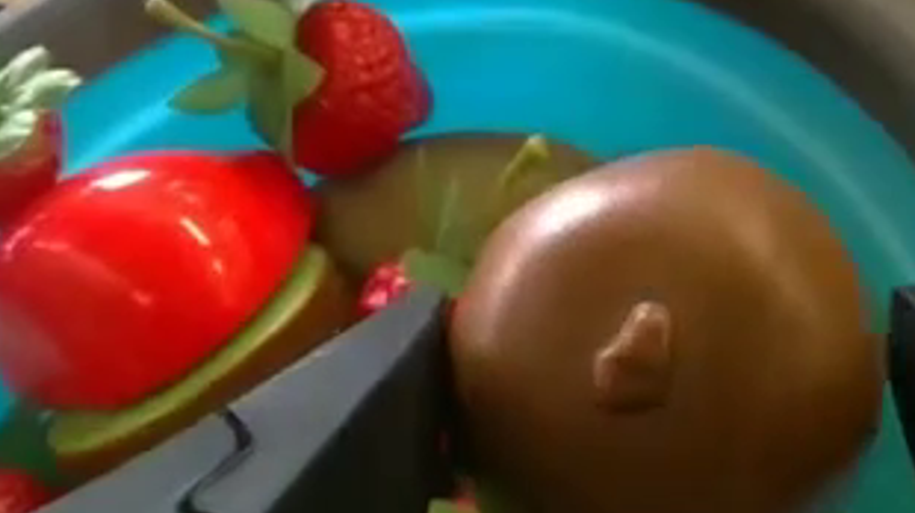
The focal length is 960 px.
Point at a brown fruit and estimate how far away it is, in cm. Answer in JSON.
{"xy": [665, 343], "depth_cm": 8.6}
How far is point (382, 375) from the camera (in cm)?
8.0
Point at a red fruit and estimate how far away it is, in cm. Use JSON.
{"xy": [146, 257], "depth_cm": 14.0}
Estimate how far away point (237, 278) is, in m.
0.143
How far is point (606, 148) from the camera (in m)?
0.194
